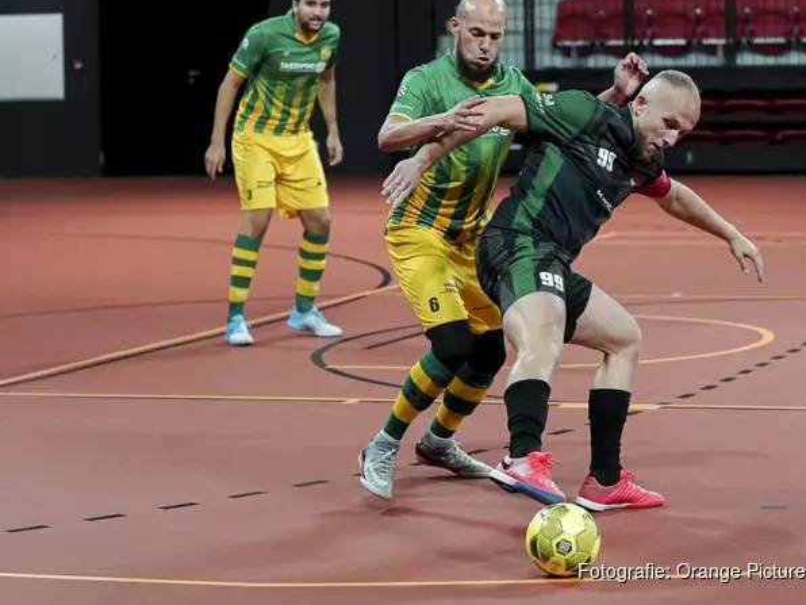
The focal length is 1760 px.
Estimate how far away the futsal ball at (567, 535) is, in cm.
514.8
